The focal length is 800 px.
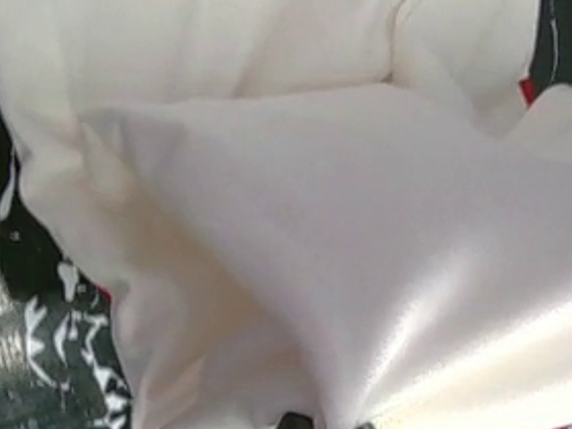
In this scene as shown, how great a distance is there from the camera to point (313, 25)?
1.057 ft

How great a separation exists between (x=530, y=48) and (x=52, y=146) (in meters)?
0.24

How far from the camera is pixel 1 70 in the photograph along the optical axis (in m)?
0.26

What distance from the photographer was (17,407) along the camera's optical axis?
29.9cm

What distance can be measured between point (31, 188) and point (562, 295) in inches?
7.11

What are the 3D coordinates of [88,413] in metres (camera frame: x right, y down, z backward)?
(-0.079, 0.080, -0.316)

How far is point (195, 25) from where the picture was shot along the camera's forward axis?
0.959ft

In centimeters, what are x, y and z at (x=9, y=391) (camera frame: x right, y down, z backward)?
(-10.2, 6.6, -29.6)

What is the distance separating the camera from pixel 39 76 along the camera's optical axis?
26.9 cm

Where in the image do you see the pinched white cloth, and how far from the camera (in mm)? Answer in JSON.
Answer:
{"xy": [503, 268], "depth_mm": 169}

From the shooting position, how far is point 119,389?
32.2 centimetres

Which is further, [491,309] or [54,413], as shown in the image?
[54,413]

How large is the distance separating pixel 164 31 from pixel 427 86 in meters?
0.12

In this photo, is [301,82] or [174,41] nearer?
[174,41]

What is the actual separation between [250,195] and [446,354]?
6.1 cm

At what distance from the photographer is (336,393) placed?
13.2 cm

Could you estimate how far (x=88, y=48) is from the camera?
27.6 centimetres

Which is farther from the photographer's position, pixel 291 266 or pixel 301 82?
pixel 301 82
